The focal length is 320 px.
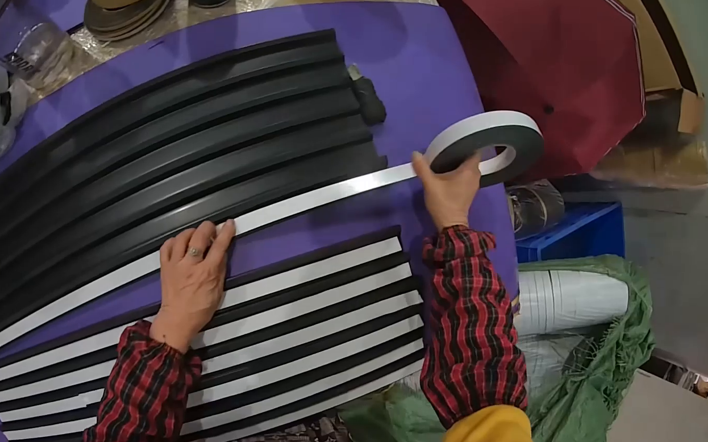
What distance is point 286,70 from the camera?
38.0 centimetres

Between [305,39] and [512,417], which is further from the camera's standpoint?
[305,39]

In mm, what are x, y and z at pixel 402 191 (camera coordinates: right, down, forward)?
(68, -43, 450)

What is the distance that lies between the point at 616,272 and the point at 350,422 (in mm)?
918

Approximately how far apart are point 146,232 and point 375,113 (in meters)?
0.327

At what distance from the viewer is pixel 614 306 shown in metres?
0.597

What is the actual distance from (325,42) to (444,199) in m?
0.266

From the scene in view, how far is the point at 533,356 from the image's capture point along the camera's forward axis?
0.860m

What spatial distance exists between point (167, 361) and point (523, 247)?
1072 mm

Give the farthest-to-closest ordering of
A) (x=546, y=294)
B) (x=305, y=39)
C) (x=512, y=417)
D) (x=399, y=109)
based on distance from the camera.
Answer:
(x=546, y=294) → (x=399, y=109) → (x=305, y=39) → (x=512, y=417)

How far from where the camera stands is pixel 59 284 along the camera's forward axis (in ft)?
0.892

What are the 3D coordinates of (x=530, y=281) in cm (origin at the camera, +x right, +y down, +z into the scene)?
(45.5, 13.8, 72.0)

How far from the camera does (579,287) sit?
0.648 meters

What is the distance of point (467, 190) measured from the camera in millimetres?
374

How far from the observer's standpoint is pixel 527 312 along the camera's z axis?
2.292 ft

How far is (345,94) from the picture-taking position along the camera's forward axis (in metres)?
0.408

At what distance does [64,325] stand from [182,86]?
0.360m

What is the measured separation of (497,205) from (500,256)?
3.39 inches

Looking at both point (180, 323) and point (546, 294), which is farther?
point (546, 294)

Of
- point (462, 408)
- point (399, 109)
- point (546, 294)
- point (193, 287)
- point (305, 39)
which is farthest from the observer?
point (546, 294)

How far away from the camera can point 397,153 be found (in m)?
0.430

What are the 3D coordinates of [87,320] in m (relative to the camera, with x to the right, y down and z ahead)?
(-0.347, 0.115, 0.295)

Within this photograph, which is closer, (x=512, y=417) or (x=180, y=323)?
(x=512, y=417)
